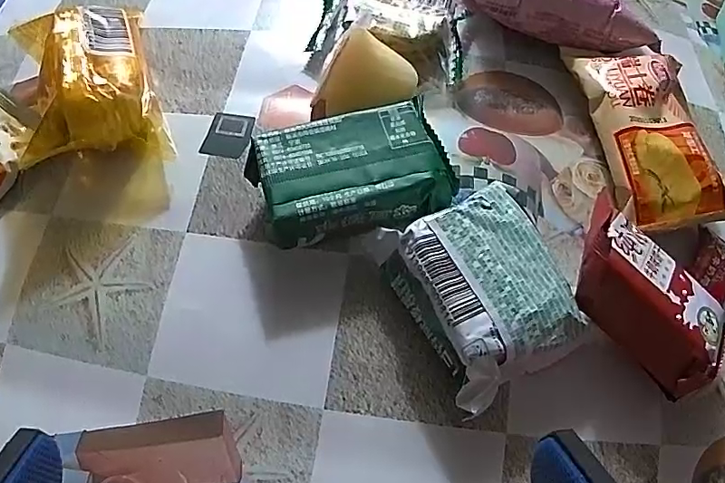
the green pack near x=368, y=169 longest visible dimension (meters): 0.07
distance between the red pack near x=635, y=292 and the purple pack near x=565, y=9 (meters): 0.15
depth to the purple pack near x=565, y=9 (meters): 0.22
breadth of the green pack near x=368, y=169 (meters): 0.05
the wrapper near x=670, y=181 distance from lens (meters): 0.19
